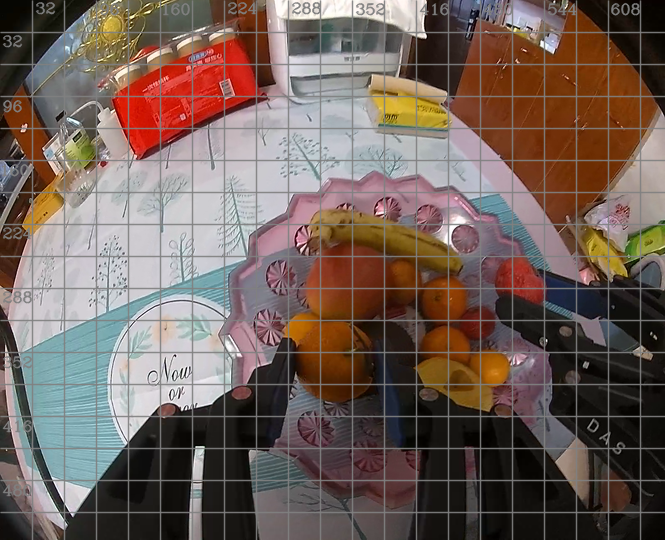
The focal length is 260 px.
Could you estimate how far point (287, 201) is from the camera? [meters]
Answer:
Close to 0.301 m.
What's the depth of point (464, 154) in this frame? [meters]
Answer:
Around 0.363 m.
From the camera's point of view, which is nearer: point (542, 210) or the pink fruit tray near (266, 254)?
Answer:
The pink fruit tray near (266, 254) is nearer.
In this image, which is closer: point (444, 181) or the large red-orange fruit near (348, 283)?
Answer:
The large red-orange fruit near (348, 283) is closer to the camera.
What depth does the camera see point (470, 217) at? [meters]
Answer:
Looks like 0.222 m.
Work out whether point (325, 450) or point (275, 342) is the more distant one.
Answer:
Point (275, 342), I'd say.
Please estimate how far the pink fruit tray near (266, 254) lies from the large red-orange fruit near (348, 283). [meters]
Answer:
Roughly 0.069 m in a straight line.
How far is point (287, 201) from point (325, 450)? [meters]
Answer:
About 0.268 m apart.
